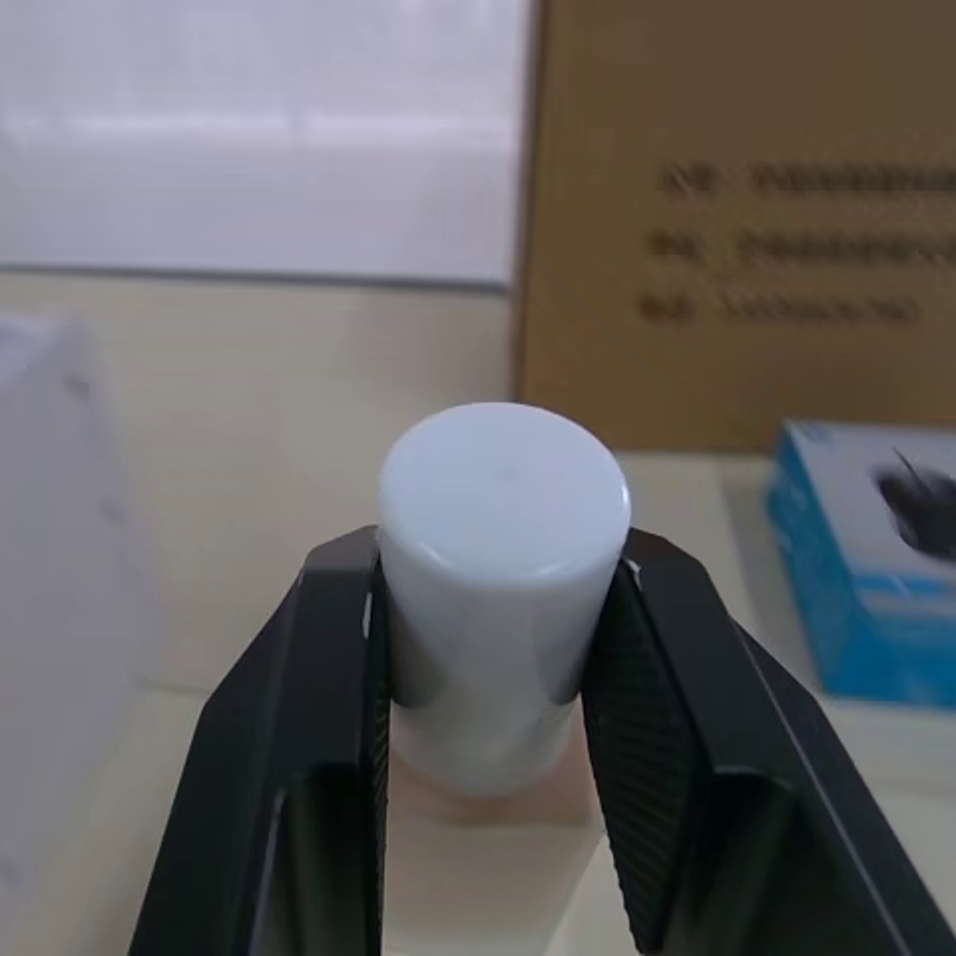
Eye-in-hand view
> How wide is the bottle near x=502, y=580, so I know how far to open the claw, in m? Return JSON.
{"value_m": 0.021}
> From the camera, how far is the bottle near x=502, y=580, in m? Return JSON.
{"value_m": 0.069}
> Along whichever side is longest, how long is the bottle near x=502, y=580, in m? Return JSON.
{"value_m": 0.047}
